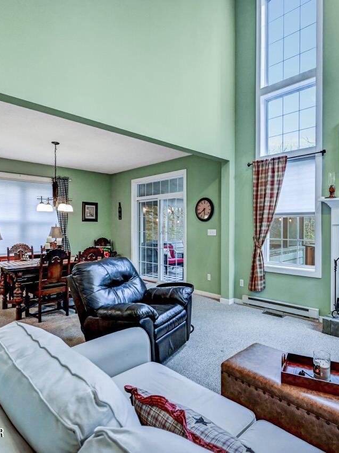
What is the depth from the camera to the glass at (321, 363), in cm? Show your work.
Edges: (321, 350), (321, 379)
Real size parallel to the image plane ≈ 17.6 cm
Apparent size = 379 − 350 = 29 px
Focal length ≈ 260 px
Distance = focal length × real size / apparent size = 260 × 17.6 / 29 = 157.8 cm
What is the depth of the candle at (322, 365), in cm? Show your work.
Edges: (321, 350), (321, 380)
Real size parallel to the image plane ≈ 17.7 cm
Apparent size = 380 − 350 = 30 px
Distance = focal length × real size / apparent size = 260 × 17.7 / 30 = 153.4 cm
